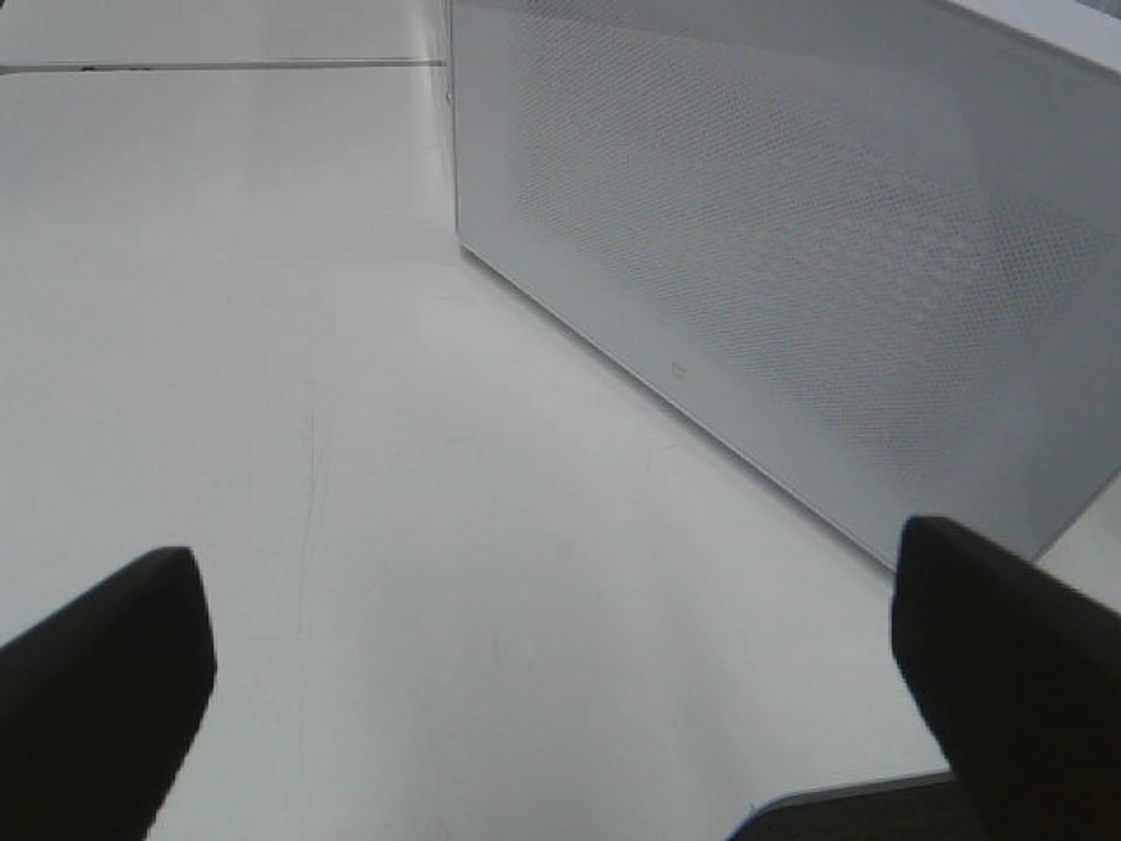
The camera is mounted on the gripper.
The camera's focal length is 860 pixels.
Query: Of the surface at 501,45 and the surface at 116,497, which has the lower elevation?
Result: surface at 116,497
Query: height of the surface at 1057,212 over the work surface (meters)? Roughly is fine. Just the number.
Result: 0.20
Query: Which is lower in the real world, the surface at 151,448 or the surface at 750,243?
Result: surface at 151,448
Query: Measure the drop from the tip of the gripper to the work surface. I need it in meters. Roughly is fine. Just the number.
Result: 0.25
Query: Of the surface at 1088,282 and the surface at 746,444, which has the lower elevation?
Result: surface at 746,444
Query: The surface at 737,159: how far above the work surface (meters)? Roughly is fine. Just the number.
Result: 0.16
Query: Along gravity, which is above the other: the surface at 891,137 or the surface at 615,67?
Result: surface at 891,137
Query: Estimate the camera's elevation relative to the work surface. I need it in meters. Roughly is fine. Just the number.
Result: 0.36
